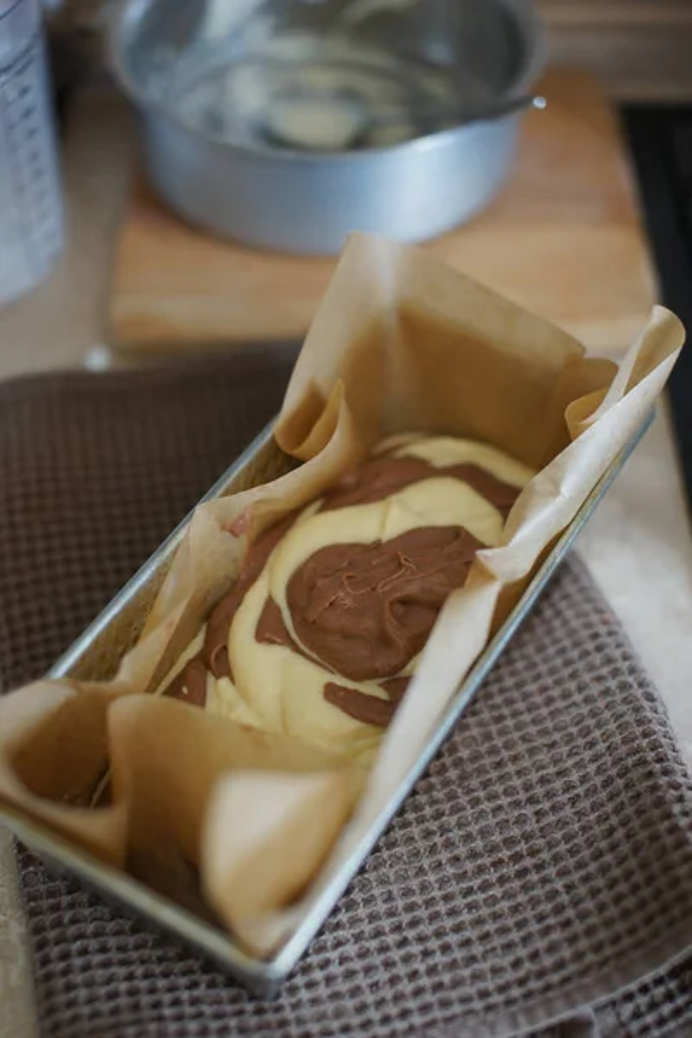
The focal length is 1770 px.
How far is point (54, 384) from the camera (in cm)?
87.7
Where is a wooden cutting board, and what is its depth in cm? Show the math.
Location: (504, 248)
Opposite edges: (109, 305), (634, 211)
Size in the image = √((634 - 109)² + (305 - 211)²) = 533 px
Actual size ≈ 28.6 cm
Depth = focal length × actual size / size in the image = 1770 × 28.6 / 533 = 95.0 cm
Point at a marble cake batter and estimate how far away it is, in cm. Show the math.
Location: (352, 594)
Opposite edges: (234, 718), (490, 448)
Size in the image = √((490 - 234)² + (718 - 448)²) = 372 px
Actual size ≈ 15.0 cm
Depth = focal length × actual size / size in the image = 1770 × 15.0 / 372 = 71.4 cm
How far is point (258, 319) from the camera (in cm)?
92.8
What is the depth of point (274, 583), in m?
0.726
